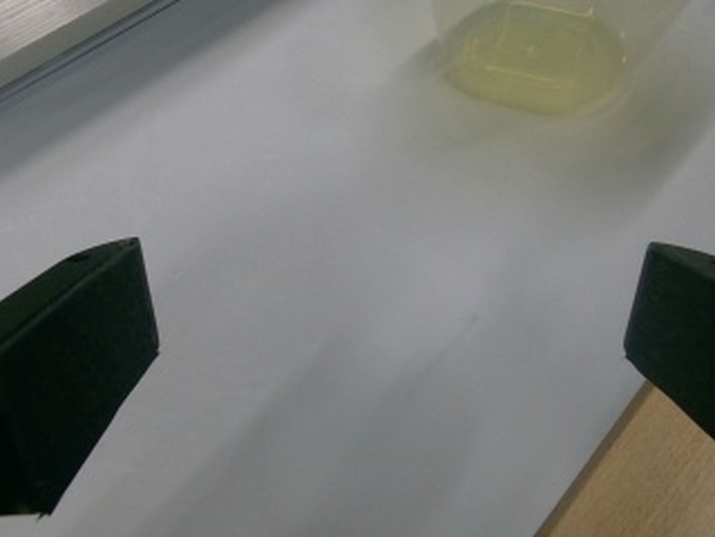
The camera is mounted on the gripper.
- Tell me: the spot at (72, 135) or the spot at (235, 314), which is nearer the camera?
- The spot at (235, 314).
- How far from the camera would you say the spot at (684, 262) is?
- I'd say 7.9cm.
- Range to the spot at (48, 215)?
- Close to 17.1cm.
- Depth reading at the spot at (289, 157)?
- Around 17.8cm.
